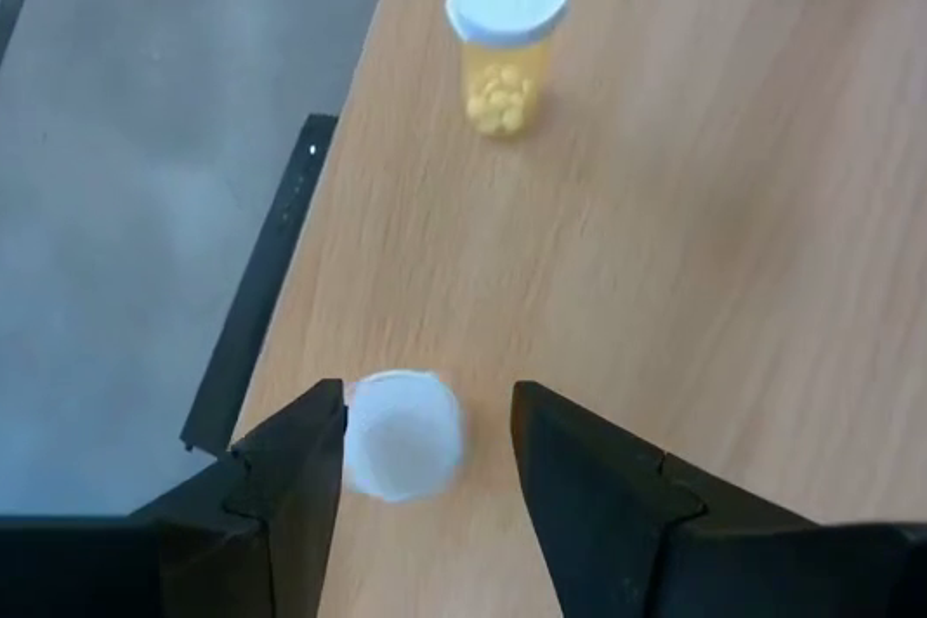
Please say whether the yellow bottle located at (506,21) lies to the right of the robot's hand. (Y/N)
Y.

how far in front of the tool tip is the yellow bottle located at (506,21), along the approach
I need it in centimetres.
Still 3.5 centimetres.

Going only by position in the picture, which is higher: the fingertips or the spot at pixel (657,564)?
In the picture, the fingertips appear higher than the spot at pixel (657,564).

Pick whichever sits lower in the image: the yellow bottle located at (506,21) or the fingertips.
In the image, the fingertips appear lower than the yellow bottle located at (506,21).

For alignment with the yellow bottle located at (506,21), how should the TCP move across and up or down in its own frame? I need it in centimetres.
The gripper should go 1.5 centimetres right and 7.2 centimetres up.

